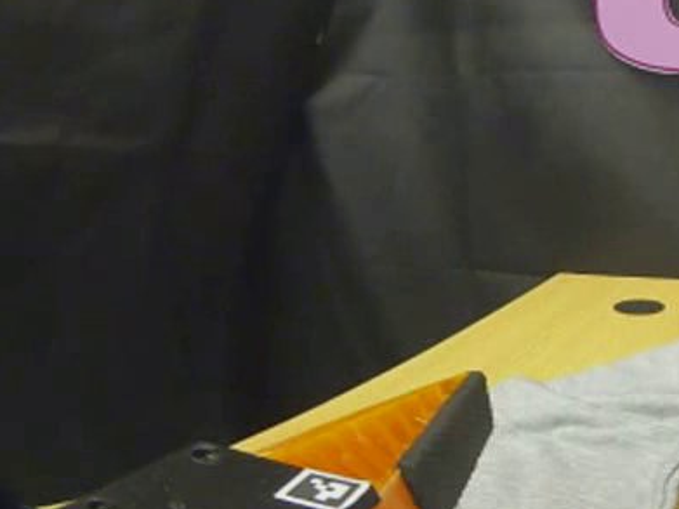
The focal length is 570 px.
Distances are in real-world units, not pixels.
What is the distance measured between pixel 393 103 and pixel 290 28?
19.8 centimetres

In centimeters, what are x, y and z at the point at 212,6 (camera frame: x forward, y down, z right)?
(63.4, -32.1, -19.4)

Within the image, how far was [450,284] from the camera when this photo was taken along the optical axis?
77.7cm

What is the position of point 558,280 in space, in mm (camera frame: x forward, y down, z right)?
(675, 41, 278)

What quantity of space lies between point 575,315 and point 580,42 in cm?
39.2

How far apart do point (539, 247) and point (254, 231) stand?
396mm

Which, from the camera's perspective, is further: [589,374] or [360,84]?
[360,84]

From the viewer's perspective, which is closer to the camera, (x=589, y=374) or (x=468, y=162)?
(x=589, y=374)

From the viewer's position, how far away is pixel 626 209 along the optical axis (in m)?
0.61

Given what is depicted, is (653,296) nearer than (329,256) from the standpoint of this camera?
Yes

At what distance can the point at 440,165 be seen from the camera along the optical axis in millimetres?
752

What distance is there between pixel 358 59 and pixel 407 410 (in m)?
0.76

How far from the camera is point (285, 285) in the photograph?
0.85 metres

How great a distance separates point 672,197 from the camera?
56.8 centimetres

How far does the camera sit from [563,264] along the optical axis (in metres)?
0.68

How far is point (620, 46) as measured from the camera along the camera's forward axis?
1.857 feet

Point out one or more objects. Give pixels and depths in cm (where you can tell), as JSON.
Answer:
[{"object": "tabletop", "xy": [638, 306], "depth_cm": 52.7}, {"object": "light wooden table", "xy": [566, 323], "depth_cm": 52.0}, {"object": "black cloth wall", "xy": [132, 141]}]

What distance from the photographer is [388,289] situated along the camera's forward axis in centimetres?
83.3
